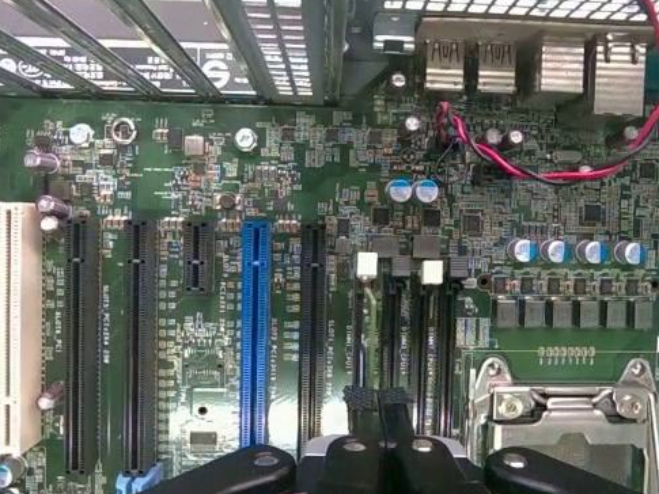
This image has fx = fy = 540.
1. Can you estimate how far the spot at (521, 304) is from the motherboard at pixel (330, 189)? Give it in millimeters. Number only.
82
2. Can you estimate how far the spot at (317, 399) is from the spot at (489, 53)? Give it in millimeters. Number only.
137
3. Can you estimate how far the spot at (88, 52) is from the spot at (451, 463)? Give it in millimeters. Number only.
135
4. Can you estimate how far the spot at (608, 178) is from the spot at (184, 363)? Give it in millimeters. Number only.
172
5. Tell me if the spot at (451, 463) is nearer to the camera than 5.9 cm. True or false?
false
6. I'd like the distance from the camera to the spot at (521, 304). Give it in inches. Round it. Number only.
8
